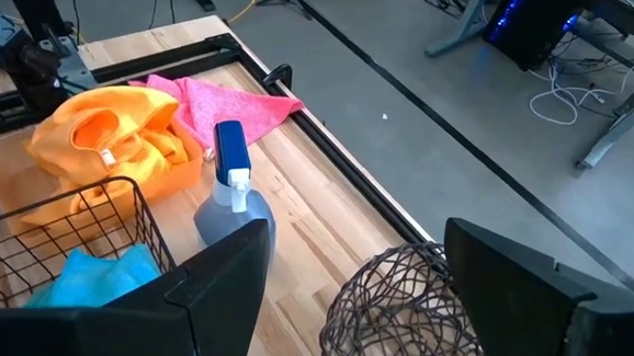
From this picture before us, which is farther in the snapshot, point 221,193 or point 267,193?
point 267,193

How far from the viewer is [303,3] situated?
2654 mm

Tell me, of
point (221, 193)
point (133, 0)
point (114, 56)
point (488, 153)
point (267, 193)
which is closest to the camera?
point (221, 193)

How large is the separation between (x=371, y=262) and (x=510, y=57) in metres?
2.859

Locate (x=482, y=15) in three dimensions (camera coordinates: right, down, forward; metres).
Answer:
(1.328, -1.306, 2.793)

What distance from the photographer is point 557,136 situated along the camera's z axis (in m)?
2.233

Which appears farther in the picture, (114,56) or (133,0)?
(133,0)

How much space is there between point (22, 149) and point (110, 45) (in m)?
0.303

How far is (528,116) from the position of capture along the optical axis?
2.296 metres

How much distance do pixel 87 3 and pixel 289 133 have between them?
7.640 feet

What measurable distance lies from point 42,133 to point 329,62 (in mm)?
1970

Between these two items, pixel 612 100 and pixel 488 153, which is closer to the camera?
pixel 488 153

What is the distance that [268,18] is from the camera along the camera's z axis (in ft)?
8.076

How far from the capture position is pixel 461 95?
2.314 m

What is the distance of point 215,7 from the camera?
7.879 feet

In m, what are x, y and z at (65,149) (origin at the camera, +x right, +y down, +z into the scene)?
(-0.336, -0.038, 0.481)

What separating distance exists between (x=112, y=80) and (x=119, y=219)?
0.332 metres

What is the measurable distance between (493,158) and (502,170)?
0.292ft

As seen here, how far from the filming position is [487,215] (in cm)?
177.9

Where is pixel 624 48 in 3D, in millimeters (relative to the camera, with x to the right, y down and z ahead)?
(2357, -992, 2625)

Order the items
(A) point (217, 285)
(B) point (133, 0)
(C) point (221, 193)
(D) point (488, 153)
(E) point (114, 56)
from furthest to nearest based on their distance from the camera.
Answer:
1. (B) point (133, 0)
2. (D) point (488, 153)
3. (E) point (114, 56)
4. (C) point (221, 193)
5. (A) point (217, 285)

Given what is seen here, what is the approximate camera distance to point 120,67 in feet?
2.362

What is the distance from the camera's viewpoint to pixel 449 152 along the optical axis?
199.4cm
